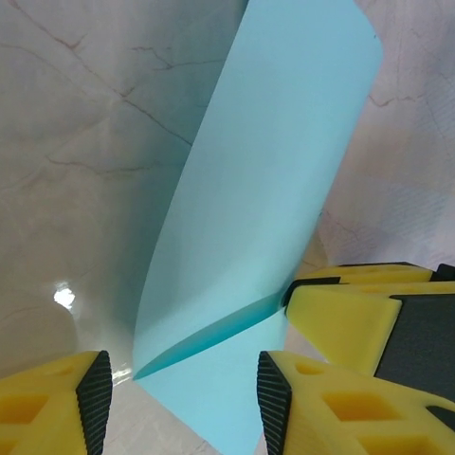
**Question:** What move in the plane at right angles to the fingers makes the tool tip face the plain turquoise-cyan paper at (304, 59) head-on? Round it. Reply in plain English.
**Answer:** 4 cm to the right and 7 cm up in the gripper's frame.

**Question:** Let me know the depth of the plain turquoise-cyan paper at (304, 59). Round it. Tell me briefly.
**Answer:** 12 cm, roughly.

